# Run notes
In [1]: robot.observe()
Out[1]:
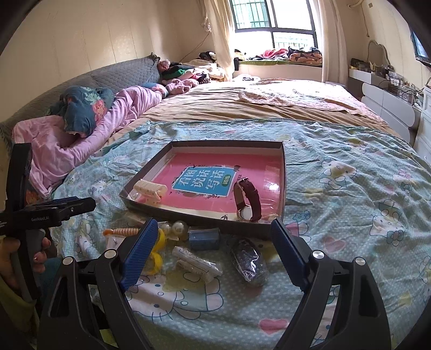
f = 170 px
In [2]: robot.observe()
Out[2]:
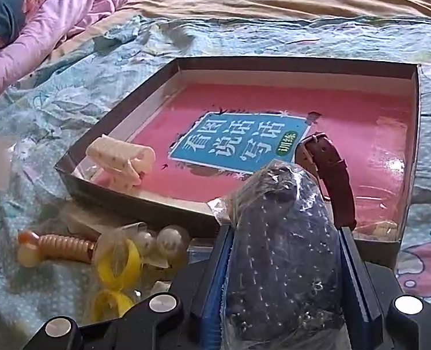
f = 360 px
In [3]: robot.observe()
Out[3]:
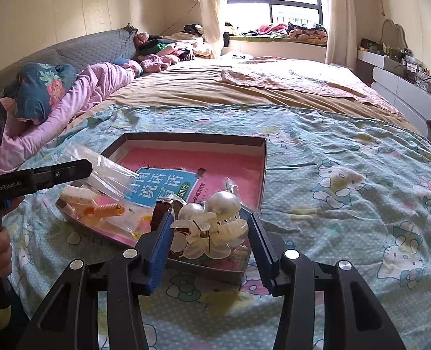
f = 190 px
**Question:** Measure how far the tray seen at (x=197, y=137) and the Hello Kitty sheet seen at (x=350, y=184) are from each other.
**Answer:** Roughly 27.5 cm in a straight line.

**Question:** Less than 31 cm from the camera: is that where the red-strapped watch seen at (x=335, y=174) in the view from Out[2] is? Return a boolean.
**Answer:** true

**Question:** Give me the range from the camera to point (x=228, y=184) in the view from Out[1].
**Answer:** It's 31.8 cm away.

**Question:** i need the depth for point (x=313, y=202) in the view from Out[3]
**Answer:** It's roughly 22.6 cm from the lens.

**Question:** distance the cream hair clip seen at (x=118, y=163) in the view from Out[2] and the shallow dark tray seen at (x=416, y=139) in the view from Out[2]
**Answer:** It's about 24.2 cm.

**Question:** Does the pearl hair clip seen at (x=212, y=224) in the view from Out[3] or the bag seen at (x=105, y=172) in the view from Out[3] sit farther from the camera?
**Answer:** Farther: the bag

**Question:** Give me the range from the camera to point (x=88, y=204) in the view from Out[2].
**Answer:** Close to 31.5 cm.

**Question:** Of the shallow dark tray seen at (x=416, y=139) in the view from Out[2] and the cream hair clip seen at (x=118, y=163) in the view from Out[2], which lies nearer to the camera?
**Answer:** The closer one is the shallow dark tray.

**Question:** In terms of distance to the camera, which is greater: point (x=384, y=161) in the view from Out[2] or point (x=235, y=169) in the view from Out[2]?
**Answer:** The more distant is point (x=235, y=169) in the view from Out[2].

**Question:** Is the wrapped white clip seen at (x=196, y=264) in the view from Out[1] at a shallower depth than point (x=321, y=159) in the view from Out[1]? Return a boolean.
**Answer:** true

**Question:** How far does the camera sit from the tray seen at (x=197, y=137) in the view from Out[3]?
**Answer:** Its depth is about 33.8 cm.

